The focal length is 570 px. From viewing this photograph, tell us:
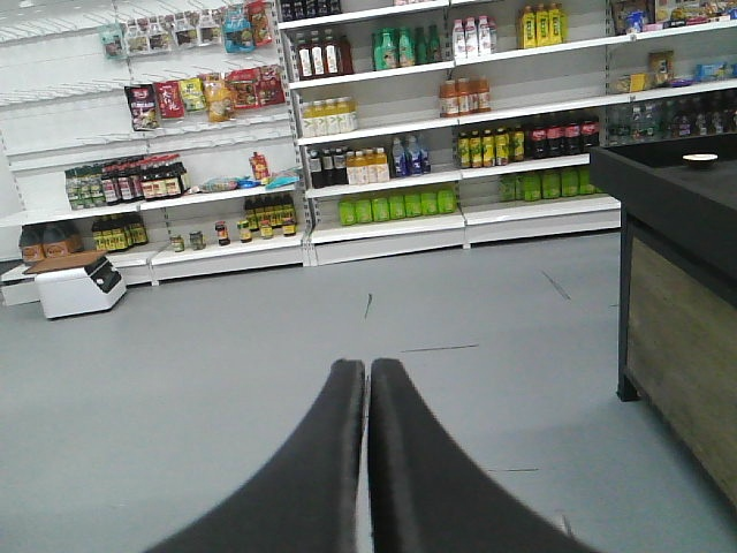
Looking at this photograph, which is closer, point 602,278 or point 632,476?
point 632,476

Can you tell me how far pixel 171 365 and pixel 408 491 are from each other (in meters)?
2.384

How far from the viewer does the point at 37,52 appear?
330.8 cm

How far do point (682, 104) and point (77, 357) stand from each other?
10.822 ft

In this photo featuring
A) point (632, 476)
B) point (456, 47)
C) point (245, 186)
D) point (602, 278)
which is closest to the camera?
point (632, 476)

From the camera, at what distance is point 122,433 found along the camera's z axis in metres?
1.865

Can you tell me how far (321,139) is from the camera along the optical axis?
310.9cm

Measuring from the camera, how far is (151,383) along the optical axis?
85.47 inches

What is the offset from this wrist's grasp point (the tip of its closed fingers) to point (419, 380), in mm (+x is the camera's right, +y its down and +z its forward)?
(181, 377, 1807)

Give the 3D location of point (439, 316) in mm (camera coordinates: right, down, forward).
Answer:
(308, 235, 2403)

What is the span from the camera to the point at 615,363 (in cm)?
187.5

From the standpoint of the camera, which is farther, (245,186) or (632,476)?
(245,186)

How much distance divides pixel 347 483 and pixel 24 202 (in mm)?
4196

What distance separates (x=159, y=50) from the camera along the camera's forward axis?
3280 mm

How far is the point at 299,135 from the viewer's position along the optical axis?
3421 mm

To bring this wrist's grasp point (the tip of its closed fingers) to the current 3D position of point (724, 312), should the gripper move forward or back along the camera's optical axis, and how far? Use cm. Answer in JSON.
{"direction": "forward", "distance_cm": 96.6}

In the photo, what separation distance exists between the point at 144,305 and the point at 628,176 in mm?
2492

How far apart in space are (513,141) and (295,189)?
131.4cm

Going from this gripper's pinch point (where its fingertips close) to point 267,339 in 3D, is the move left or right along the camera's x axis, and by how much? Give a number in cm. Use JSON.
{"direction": "left", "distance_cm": 41.6}

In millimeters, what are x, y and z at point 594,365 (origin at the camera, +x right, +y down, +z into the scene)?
(748, 344, 1876)

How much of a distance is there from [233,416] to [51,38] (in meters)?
2.650

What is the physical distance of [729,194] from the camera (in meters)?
1.199

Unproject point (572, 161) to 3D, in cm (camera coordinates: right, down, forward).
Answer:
(112.3, -53.9, 310.6)

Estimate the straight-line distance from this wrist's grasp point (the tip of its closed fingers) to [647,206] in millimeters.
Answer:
1263

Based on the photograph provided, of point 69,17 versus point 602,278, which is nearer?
point 602,278

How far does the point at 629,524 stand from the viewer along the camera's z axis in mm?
1256

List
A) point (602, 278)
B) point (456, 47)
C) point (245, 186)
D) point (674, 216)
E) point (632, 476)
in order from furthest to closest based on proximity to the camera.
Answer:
1. point (245, 186)
2. point (456, 47)
3. point (602, 278)
4. point (632, 476)
5. point (674, 216)
